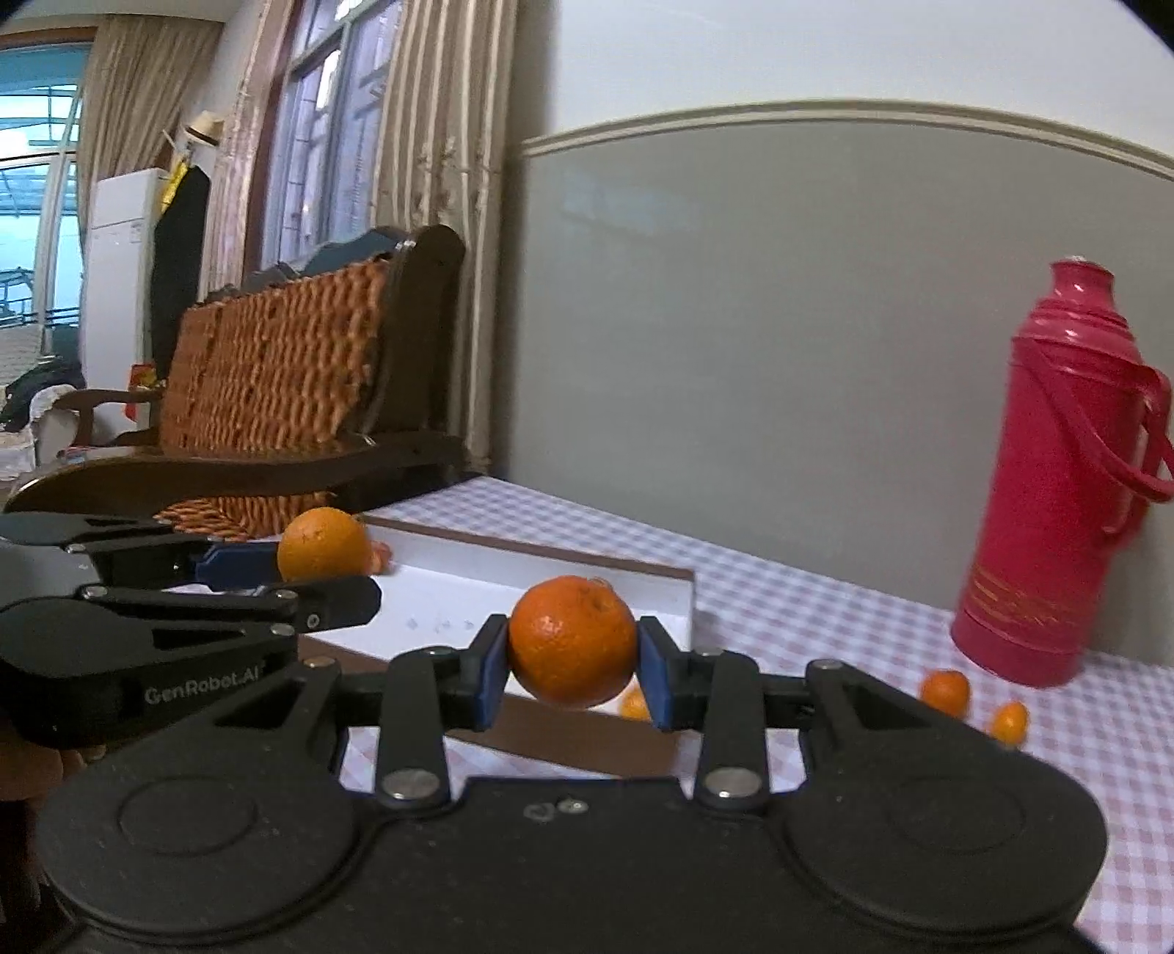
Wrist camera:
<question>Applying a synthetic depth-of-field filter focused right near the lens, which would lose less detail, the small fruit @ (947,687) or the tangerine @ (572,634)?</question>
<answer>the tangerine</answer>
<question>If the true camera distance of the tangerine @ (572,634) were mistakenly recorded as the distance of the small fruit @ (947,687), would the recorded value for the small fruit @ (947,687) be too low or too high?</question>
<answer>too low</answer>
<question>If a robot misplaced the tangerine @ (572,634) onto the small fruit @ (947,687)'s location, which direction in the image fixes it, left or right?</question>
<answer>left</answer>
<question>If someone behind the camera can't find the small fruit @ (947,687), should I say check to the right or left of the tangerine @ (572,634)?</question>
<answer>right</answer>
